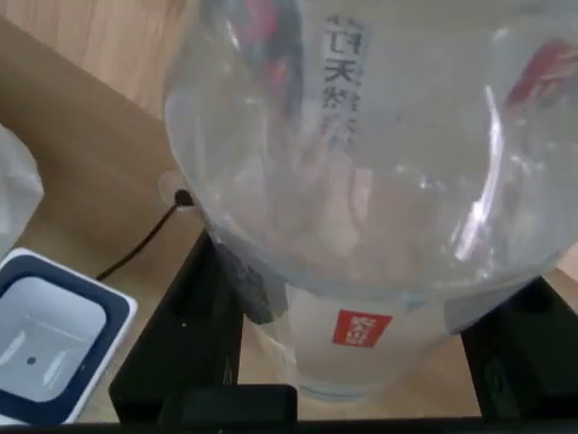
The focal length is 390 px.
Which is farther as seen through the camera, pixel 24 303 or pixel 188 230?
pixel 188 230

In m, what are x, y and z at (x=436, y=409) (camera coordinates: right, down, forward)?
(0.177, 0.231, 0.465)

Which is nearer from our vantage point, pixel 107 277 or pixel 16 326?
pixel 16 326

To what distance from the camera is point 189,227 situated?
437 millimetres

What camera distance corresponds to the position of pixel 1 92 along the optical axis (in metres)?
0.423

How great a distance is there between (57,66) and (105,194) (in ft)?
0.651

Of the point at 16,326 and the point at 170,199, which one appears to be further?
the point at 170,199

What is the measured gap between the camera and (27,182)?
0.342 meters

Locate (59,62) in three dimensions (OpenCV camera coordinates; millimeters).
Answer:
(-281, -190, 493)

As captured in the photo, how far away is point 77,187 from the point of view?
39.9cm

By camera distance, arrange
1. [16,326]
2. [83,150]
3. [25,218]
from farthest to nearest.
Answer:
[83,150] > [25,218] > [16,326]

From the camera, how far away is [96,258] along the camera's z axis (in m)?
0.361

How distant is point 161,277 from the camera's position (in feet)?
1.263

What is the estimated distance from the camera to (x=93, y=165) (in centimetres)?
42.5

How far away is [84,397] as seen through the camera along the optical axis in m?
0.248

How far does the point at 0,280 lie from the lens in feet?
0.842

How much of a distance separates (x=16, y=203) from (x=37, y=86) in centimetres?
19.7

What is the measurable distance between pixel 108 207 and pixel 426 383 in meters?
0.419

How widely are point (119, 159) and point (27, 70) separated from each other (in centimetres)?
15.1

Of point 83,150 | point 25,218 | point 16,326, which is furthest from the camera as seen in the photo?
point 83,150

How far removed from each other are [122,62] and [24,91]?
10.7 centimetres

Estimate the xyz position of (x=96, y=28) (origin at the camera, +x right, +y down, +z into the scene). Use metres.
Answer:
(-0.216, -0.213, 0.450)

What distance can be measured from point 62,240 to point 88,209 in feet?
0.143
